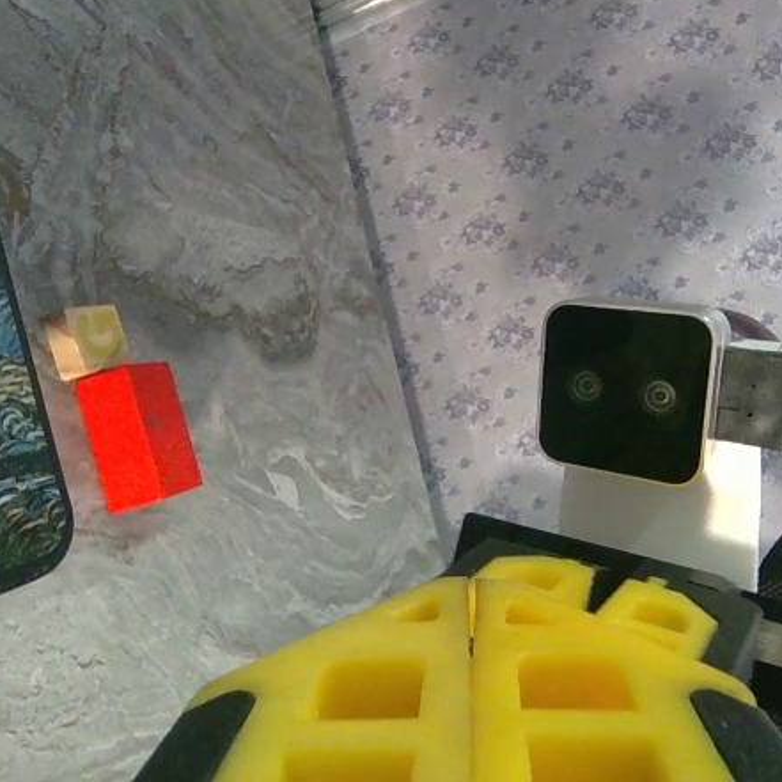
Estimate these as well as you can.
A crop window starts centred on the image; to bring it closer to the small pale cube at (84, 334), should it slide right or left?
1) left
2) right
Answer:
1
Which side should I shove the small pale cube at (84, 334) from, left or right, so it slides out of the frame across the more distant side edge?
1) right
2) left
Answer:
2
